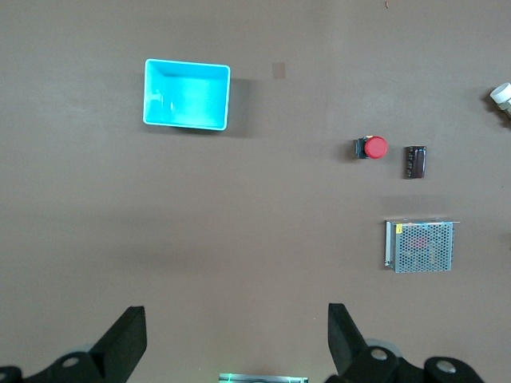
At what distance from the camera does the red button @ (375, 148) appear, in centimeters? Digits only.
53
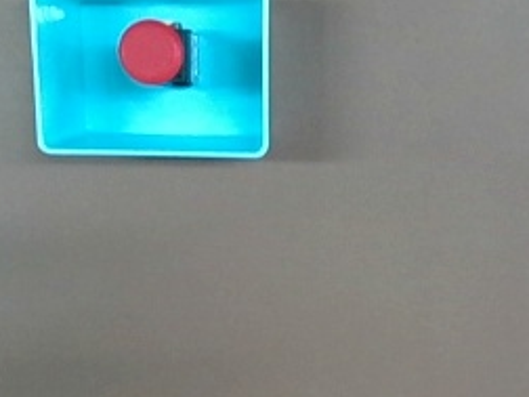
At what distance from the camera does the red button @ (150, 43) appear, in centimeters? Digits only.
48
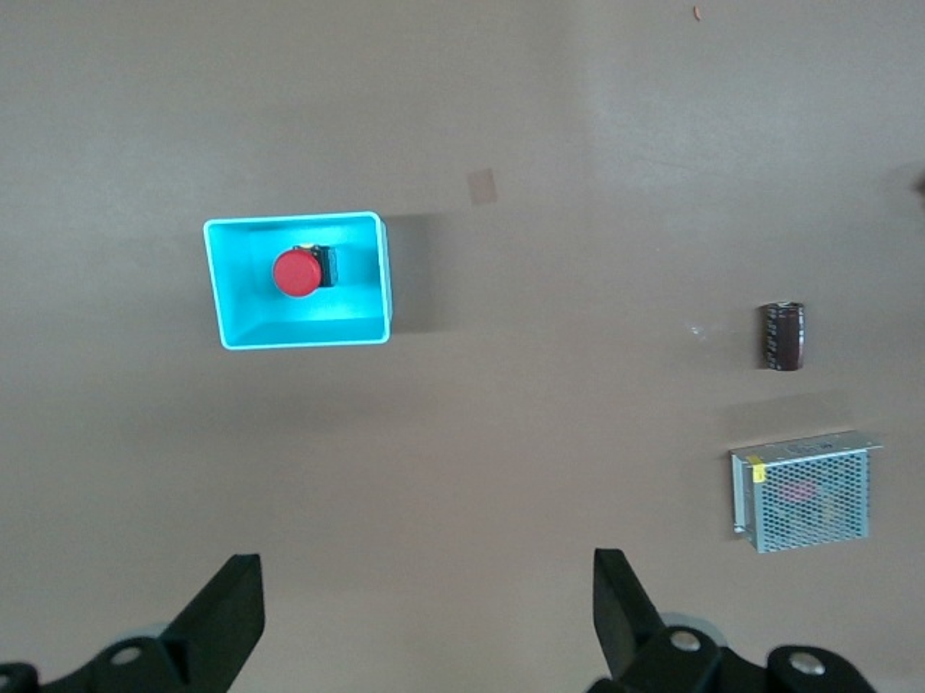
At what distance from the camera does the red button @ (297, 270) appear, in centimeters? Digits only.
45
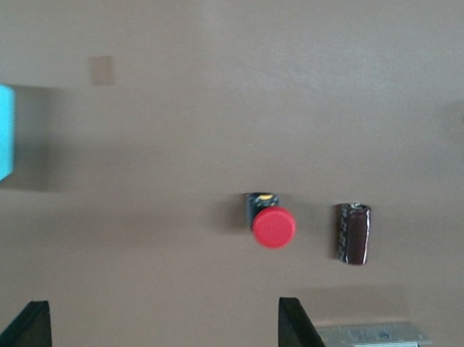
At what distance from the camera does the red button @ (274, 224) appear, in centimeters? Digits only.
35
